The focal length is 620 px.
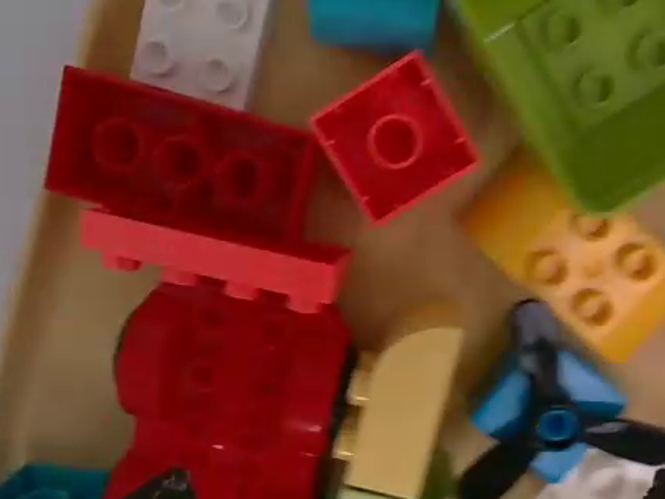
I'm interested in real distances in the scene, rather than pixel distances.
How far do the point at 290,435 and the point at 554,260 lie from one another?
85 millimetres

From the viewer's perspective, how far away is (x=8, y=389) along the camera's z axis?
0.203 m

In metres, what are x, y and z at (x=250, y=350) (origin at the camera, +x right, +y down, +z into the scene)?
(-0.021, 0.027, 0.168)

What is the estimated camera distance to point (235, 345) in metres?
0.168

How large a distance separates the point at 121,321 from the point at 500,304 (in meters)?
0.117

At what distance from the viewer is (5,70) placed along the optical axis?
0.195 m

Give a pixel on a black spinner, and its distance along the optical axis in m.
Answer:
(549, 424), 0.161 m

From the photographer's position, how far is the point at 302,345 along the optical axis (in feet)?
0.542

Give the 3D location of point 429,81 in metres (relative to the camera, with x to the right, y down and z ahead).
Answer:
(0.024, -0.041, 0.150)

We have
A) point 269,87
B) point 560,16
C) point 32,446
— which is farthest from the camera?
point 32,446

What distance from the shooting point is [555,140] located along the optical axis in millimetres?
154

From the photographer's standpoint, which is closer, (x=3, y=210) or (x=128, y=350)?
(x=128, y=350)

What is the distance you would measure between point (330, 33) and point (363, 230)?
0.055 metres

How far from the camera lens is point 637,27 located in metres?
0.148

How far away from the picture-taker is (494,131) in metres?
0.174

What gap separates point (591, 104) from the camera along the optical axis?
0.152m

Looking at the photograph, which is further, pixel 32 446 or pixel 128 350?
pixel 32 446

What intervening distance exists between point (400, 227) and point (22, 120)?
0.116m
